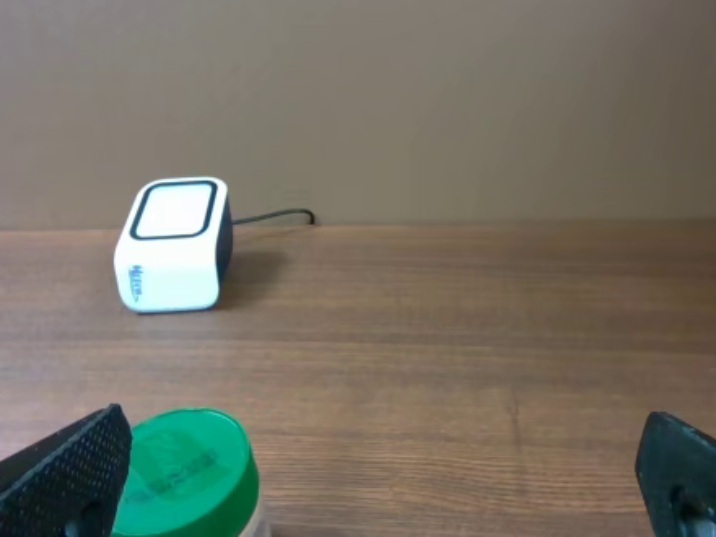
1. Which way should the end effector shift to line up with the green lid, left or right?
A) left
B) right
A) left
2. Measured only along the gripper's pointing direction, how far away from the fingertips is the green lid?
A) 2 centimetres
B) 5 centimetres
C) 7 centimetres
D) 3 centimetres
C) 7 centimetres
